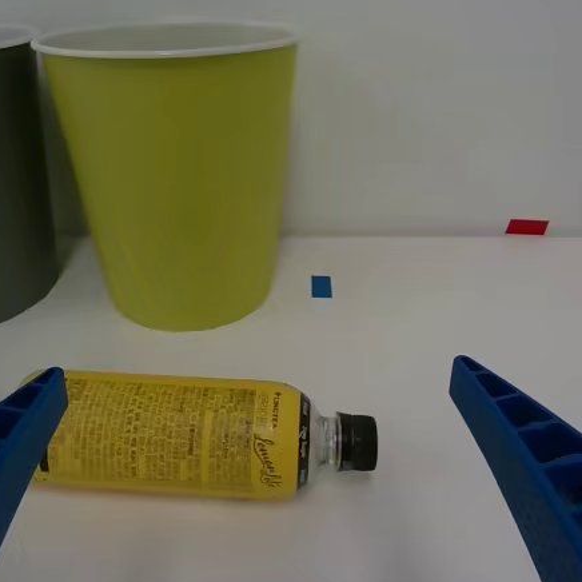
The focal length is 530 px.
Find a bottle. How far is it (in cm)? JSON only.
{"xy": [168, 453], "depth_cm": 27.5}
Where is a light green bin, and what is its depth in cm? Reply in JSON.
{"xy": [174, 170], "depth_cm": 36.8}
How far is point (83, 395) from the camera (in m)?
0.291
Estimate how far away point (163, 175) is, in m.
0.370
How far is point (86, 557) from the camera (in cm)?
27.3
